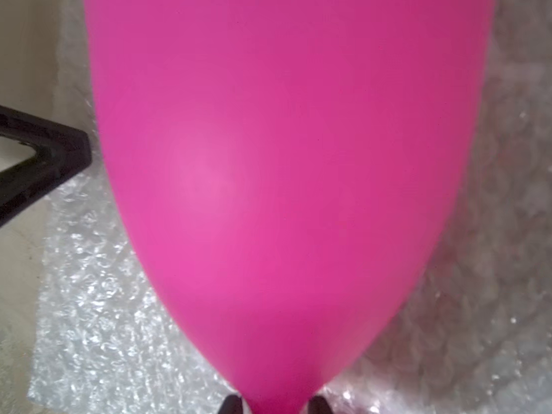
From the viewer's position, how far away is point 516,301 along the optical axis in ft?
0.341

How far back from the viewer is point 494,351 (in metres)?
0.107

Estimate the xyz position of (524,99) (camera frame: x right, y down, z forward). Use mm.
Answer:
(73, -29, 100)

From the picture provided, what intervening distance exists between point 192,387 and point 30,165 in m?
0.119

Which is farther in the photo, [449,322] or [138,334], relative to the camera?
[138,334]

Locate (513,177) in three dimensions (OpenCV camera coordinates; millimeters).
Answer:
(72, -8, 102)

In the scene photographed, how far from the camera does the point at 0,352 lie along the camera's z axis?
0.217 m

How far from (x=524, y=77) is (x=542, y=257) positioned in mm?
50

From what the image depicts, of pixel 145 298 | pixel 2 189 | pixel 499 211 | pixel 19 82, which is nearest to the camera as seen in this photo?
pixel 499 211

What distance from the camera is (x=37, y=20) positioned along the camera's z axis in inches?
6.96

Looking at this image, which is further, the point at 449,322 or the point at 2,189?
the point at 2,189

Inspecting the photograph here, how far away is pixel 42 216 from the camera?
0.188 meters

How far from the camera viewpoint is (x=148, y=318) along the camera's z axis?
163 mm

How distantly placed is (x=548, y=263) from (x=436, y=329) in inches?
1.48

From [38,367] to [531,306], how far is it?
255 millimetres

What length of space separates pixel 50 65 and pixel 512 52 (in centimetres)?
20.2

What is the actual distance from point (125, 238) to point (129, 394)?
78mm

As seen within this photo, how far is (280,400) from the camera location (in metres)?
0.078

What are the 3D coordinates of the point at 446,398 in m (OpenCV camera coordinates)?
(0.059, 0.062, 0.113)

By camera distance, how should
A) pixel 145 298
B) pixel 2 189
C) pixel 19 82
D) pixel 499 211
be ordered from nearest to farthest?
1. pixel 499 211
2. pixel 2 189
3. pixel 145 298
4. pixel 19 82

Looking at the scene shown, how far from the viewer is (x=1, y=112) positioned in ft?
0.404

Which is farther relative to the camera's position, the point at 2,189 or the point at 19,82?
the point at 19,82

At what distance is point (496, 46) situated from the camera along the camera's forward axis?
10.2cm
